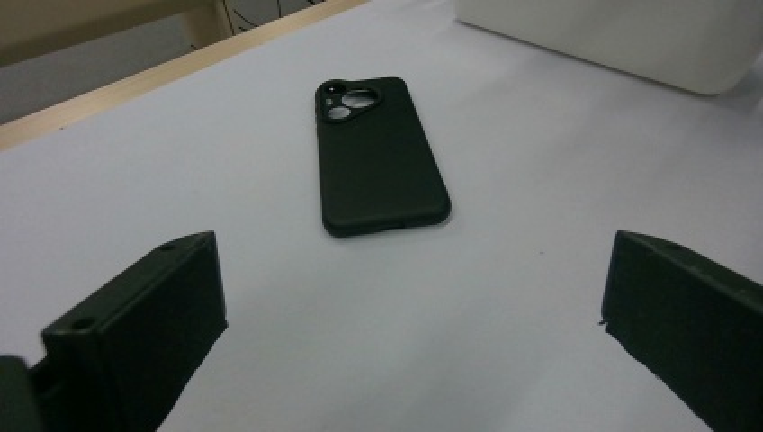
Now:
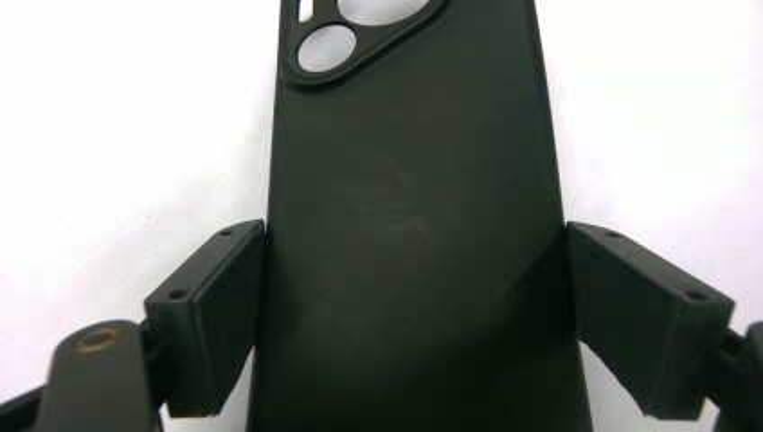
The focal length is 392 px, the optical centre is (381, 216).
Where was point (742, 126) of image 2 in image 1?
[532, 120]
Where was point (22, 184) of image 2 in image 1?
[208, 150]
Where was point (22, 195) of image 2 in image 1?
[208, 153]
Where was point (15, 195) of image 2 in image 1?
[205, 153]
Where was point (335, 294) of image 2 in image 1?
[349, 163]
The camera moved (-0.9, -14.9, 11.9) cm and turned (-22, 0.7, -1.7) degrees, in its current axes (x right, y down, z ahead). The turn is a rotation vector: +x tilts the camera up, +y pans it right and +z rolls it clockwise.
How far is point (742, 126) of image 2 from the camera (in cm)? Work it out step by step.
Match in image 1: (532, 120)
Lens distortion: small
Corrected for the turn = (532, 120) rotated by (22, -0.7, 1.7) degrees = (561, -59)
Shift in y = -59 − 126 = -185 px
Pixels from centre = -59 − 216 = -275 px
Depth = (focal length × move down − pixels from centre × move ahead) / shift = (392 × (-14.9) − (-275) × 11.9) / (-185) = (-5840.8 − (-3272.5)) / (-185) = -2568.3 / (-185) = 13.9 cm
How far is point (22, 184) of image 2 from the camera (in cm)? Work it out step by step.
Match in image 1: (208, 150)
Lens distortion: small
Corrected for the turn = (208, 150) rotated by (22, -0.7, 1.7) degrees = (179, -32)
Shift in y = -32 − 184 = -216 px
Pixels from centre = -32 − 216 = -248 px
Depth = (focal length × move down − pixels from centre × move ahead) / shift = (392 × (-14.9) − (-248) × 11.9) / (-216) = (-5840.8 − (-2951.2)) / (-216) = -2889.6 / (-216) = 13.4 cm
